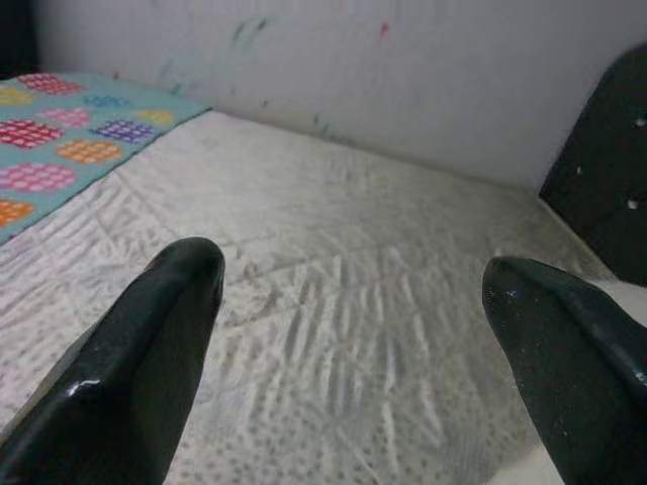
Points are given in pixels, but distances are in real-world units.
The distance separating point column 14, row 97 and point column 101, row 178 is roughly 46.1 cm.
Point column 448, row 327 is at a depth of 68.7 cm.
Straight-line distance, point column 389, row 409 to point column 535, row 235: 82.8 cm.
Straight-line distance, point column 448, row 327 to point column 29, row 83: 127.1 cm.
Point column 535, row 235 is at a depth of 113.2 cm.
